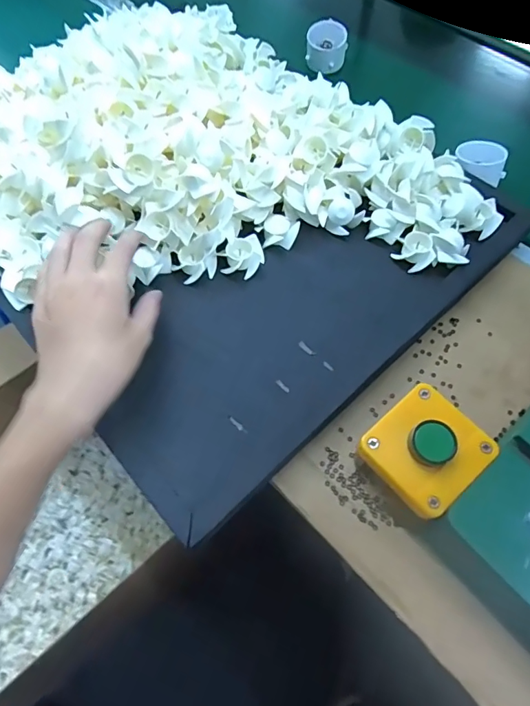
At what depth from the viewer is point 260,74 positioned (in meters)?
0.520

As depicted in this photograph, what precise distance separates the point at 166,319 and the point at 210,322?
40 mm

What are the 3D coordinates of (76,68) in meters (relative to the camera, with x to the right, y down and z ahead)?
(-0.177, -0.267, 0.432)

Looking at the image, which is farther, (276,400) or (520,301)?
(520,301)

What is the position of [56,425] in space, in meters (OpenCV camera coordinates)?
(-0.134, 0.046, 0.295)

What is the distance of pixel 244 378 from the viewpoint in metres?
0.386

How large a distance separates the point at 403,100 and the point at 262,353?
124.8 centimetres

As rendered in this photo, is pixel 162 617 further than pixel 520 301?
Yes

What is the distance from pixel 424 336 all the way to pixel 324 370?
0.330ft

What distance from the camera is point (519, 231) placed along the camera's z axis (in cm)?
42.6

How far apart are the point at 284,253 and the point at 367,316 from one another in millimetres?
103

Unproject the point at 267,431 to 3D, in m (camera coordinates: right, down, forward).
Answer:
(0.002, 0.060, 0.354)

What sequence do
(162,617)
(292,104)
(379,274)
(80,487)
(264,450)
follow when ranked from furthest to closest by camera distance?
(80,487) > (162,617) > (292,104) > (379,274) > (264,450)

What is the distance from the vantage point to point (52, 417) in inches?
11.61

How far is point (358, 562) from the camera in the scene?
326mm

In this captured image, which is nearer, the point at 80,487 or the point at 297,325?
the point at 297,325

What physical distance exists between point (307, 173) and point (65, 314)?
26.8 cm

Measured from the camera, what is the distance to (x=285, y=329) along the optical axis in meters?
0.408

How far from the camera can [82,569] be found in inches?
37.32

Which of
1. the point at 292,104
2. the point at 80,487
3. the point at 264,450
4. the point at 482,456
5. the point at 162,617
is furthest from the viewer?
the point at 80,487

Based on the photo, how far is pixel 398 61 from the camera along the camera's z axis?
127.1 cm

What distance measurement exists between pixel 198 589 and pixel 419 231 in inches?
19.02

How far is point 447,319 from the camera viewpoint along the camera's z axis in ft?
1.366
